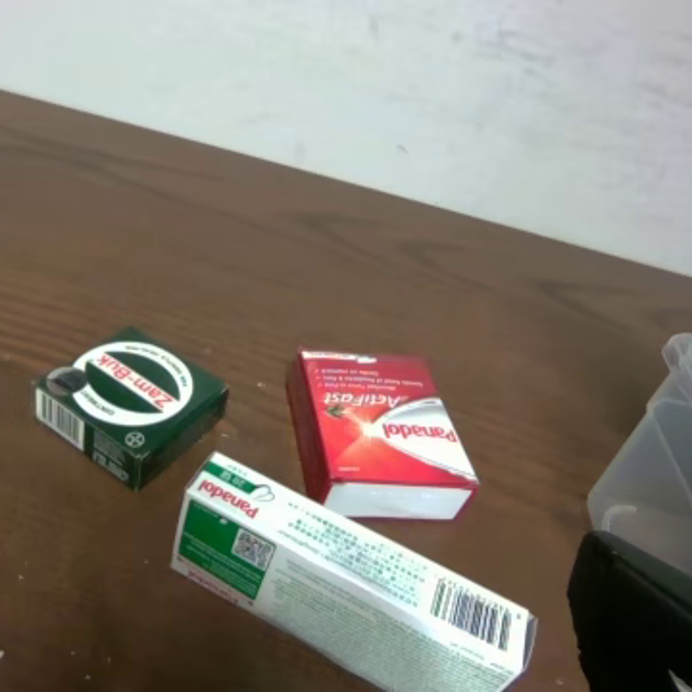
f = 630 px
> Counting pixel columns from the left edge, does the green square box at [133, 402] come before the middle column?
yes
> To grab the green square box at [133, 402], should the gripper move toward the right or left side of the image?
left
